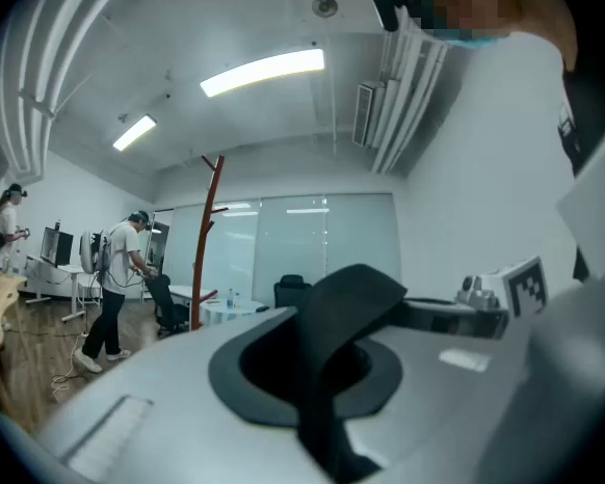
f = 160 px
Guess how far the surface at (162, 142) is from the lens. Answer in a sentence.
It's 2.19 m away.
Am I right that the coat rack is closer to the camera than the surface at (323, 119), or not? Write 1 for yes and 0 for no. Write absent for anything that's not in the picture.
1
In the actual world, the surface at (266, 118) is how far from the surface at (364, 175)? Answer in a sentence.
That's roughly 1.89 m.
